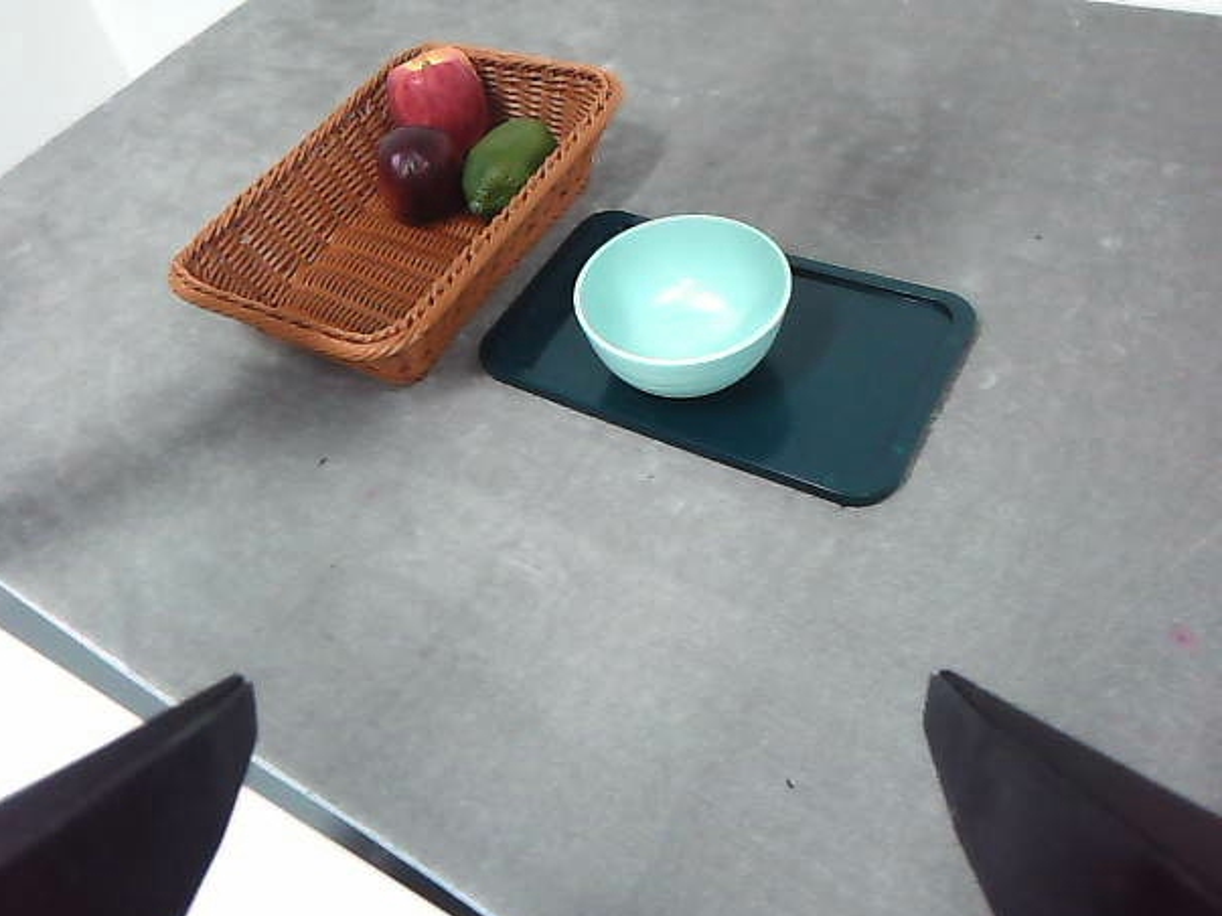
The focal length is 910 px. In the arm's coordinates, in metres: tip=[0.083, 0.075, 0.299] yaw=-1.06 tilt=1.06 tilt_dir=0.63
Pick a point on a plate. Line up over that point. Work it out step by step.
Plate: pixel (858, 384)
Going straight down, the gripper lands: below the picture
Error right in the picture ≈ 0.100 m
Error up in the picture ≈ 0.316 m
Picture right, in the arm's axes = (cos(yaw), sin(yaw)) = (cos(-1.06), sin(-1.06)) = (0.489, -0.872)
Picture up, in the arm's axes = (-sin(yaw), cos(yaw)) = (0.872, 0.489)
Move = error right × picture right + error up × picture up = 0.100 × (0.489, -0.872) + 0.316 × (0.872, 0.489) = (0.324, 0.067) m
New position = tip + move = (0.083, 0.075) + (0.324, 0.067) = (0.407, 0.142) m
Length of the move = √(0.324² + 0.067²) = 0.331 m
Lined up before moving (within 0.02 m)? 0.331 ≥ 0.02, so no
